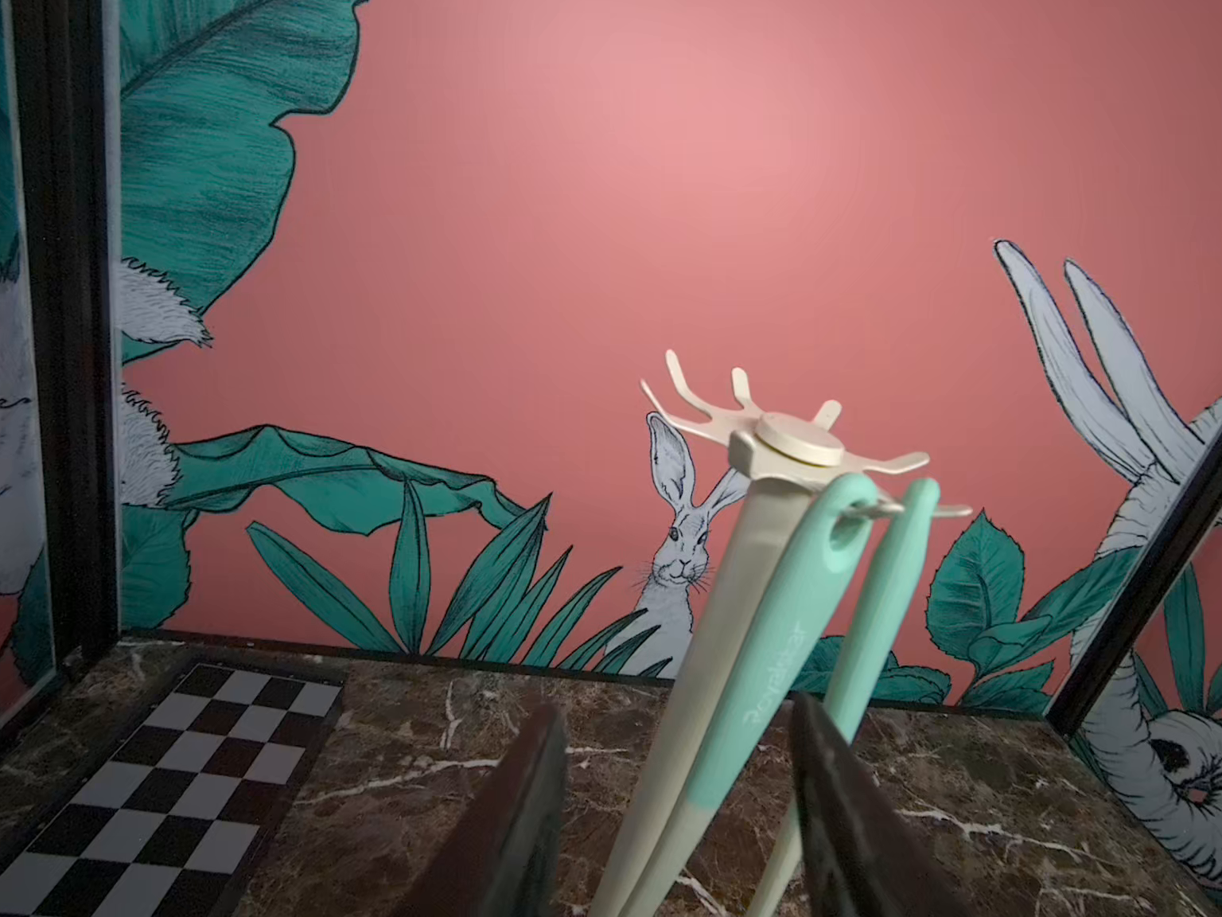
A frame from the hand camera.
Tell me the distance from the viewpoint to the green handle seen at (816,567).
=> 131mm
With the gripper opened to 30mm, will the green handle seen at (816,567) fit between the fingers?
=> Yes
